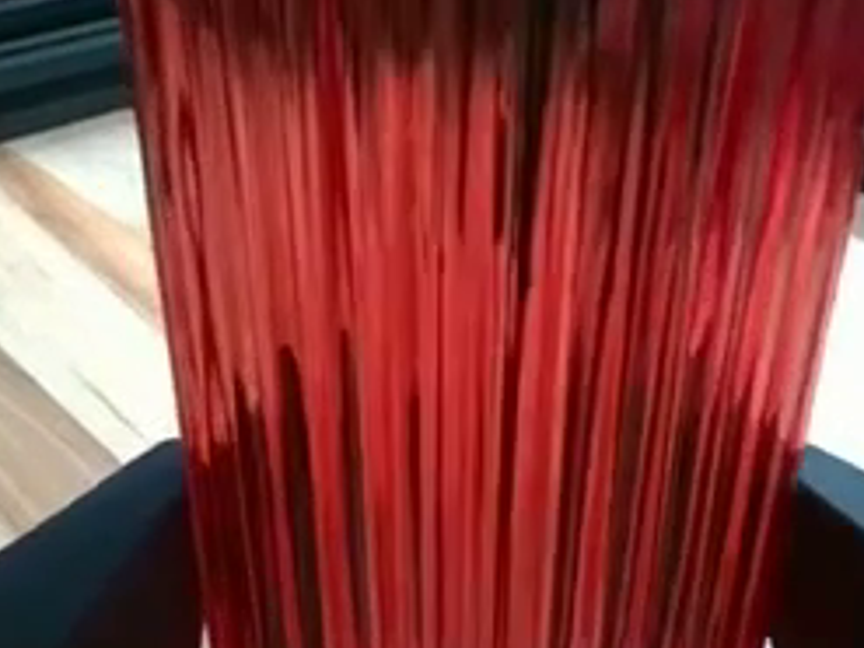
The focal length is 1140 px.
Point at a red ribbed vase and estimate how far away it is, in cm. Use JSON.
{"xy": [515, 316], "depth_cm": 6.8}
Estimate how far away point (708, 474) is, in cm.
7.6
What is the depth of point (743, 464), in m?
0.077
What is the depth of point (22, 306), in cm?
23.4
